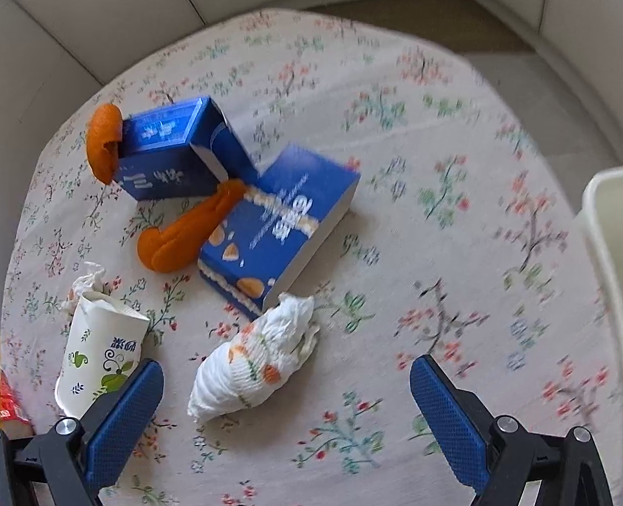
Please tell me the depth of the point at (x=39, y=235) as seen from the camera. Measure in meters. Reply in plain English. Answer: Relative to the camera, the point at (x=39, y=235) sits at a depth of 0.263 meters.
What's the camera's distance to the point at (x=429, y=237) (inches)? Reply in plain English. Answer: The range from the camera to the point at (x=429, y=237) is 6.6 inches.
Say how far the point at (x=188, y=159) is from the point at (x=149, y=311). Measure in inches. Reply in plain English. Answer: The direct distance between the point at (x=188, y=159) and the point at (x=149, y=311) works out to 4.3 inches.
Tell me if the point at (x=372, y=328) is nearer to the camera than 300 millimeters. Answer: yes
